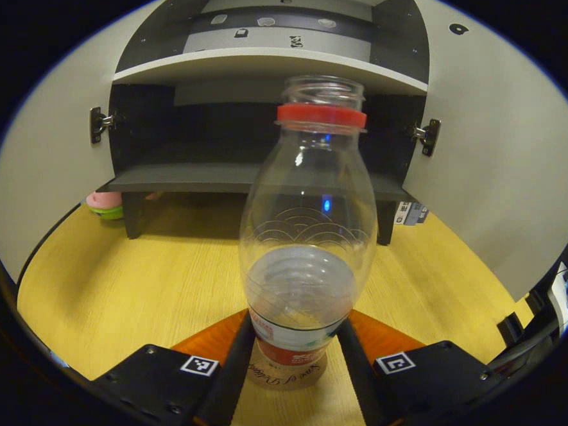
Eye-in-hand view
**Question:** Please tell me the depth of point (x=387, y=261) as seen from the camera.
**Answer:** approx. 30.8 centimeters

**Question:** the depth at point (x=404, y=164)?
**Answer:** approx. 29.0 centimeters

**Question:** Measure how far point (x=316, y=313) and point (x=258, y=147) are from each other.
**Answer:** approx. 39.9 centimeters

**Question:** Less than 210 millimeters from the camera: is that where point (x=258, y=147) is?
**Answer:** no

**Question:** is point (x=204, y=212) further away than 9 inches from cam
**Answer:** yes

